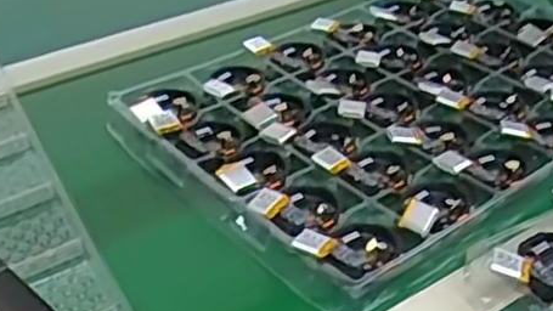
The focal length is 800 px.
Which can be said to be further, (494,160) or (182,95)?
(182,95)

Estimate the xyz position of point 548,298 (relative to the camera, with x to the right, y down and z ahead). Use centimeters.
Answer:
(16.1, 8.5, 46.1)

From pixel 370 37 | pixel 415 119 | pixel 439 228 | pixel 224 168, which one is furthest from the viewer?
pixel 370 37

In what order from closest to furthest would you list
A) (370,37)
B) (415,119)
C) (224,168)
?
(224,168)
(415,119)
(370,37)

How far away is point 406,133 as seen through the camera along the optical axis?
1.988 feet

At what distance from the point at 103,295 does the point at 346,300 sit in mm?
150

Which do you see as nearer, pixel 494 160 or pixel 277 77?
pixel 494 160

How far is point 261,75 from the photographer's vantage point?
0.71 m

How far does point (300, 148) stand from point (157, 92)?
0.15 metres

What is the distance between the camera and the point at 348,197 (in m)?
0.56

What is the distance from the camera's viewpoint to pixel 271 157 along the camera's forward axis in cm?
61.0

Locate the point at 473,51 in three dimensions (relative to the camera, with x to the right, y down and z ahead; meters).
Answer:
(0.179, -0.094, 0.715)

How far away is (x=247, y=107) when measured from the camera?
663 mm

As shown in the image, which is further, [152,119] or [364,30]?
[364,30]

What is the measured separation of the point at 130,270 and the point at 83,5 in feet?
1.15

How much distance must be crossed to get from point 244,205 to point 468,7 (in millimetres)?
380

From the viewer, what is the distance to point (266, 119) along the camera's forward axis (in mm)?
644

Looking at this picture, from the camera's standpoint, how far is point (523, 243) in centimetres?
49.5

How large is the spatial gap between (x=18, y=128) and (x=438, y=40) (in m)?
0.38

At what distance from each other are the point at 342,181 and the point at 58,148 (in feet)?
1.07

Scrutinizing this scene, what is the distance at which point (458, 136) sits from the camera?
0.62m

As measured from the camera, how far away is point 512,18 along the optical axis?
0.78 m

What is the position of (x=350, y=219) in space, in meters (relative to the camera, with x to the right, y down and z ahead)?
(0.052, 0.045, 0.555)
